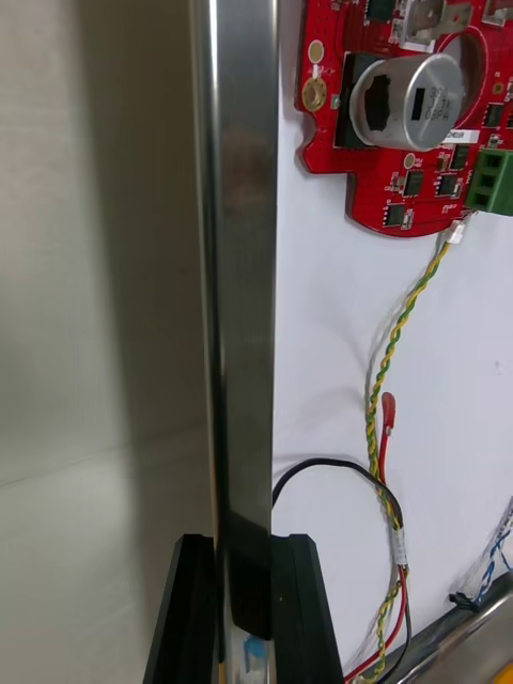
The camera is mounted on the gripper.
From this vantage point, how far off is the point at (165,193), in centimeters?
approx. 9.8 centimeters
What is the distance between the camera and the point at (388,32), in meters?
approx. 0.109 meters
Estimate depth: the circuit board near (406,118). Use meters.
approx. 0.105 meters
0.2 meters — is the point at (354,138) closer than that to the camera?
yes
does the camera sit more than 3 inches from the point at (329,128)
yes
